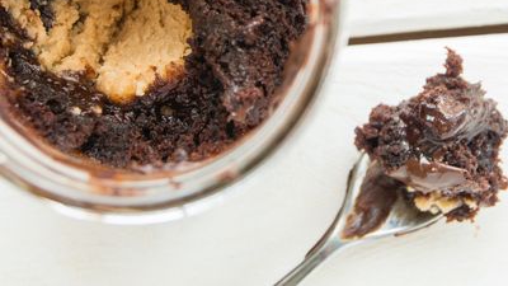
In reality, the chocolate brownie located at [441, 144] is 3 cm wide.
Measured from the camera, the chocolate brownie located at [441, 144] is 29 cm away.
